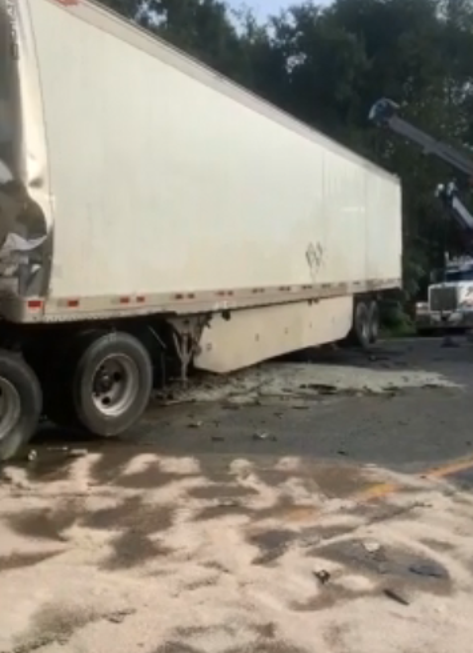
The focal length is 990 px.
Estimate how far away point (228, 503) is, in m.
6.734
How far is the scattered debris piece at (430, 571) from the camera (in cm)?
539.5
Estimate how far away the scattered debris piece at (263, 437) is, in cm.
947.7
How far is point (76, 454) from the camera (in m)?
8.594
